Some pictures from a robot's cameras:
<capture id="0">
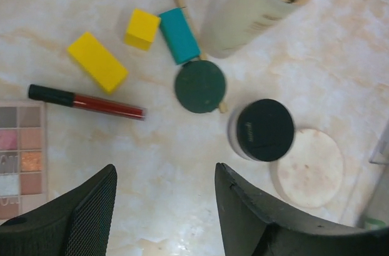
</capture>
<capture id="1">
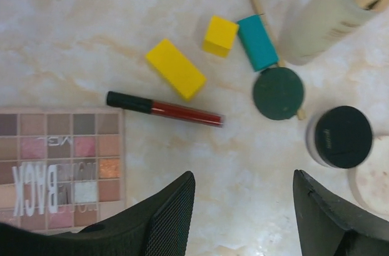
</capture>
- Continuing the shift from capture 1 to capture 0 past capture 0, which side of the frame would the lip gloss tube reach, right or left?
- left
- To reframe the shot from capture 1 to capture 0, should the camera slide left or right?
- right
